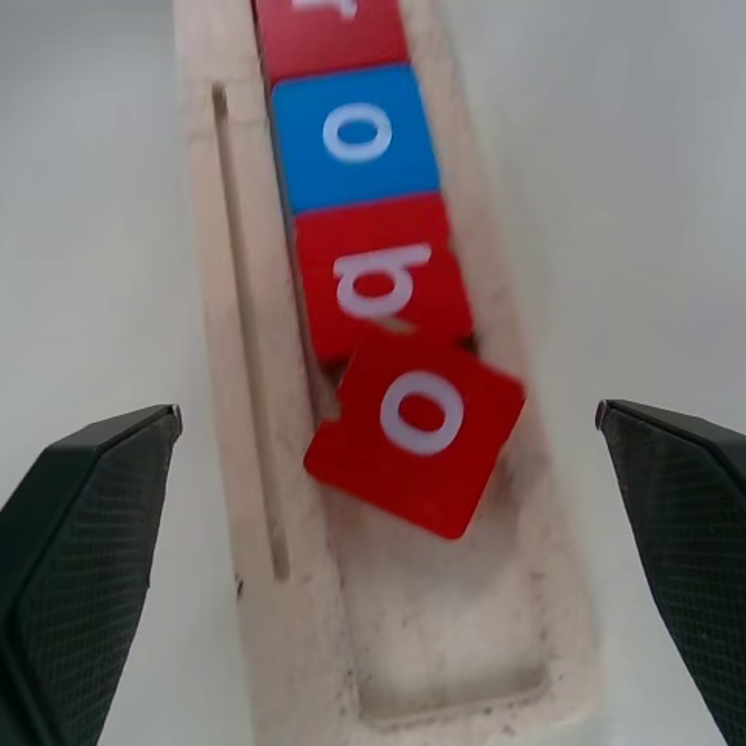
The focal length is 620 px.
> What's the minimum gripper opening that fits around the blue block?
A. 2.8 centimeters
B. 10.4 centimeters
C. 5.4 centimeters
A.
